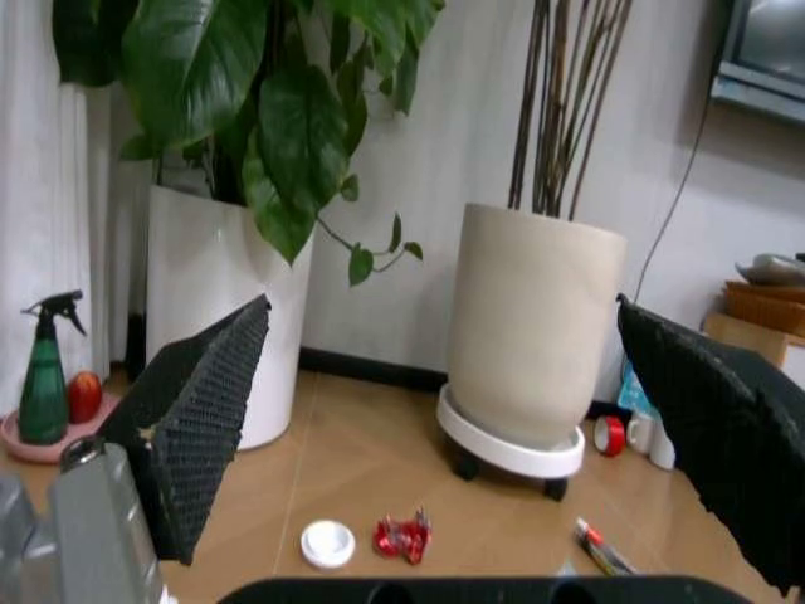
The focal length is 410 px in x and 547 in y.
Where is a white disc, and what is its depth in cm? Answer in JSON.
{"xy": [326, 544], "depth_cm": 70.0}
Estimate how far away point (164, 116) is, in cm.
61.7
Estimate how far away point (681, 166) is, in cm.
142.0
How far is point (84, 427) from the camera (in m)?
0.854
